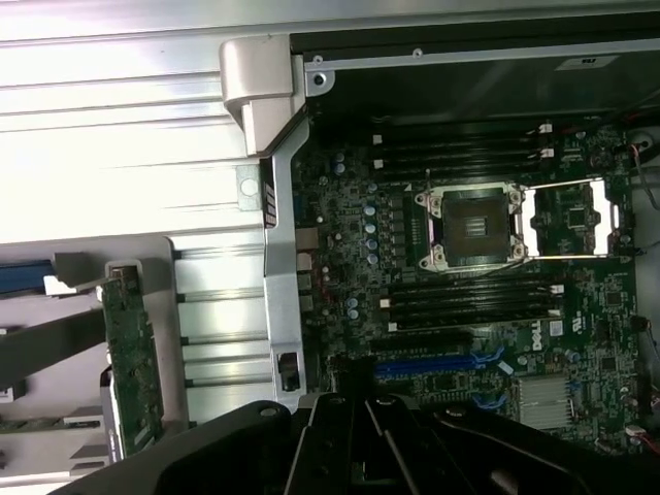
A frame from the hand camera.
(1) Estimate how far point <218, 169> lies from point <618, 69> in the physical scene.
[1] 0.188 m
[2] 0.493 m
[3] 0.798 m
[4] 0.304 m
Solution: [4]
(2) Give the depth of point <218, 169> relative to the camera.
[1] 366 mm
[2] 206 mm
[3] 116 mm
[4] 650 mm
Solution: [1]
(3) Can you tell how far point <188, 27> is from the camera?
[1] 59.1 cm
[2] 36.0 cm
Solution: [2]
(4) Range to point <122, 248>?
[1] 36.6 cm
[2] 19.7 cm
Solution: [1]
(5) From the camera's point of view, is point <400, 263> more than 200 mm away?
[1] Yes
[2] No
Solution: [1]
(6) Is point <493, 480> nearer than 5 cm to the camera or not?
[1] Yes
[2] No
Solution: [2]
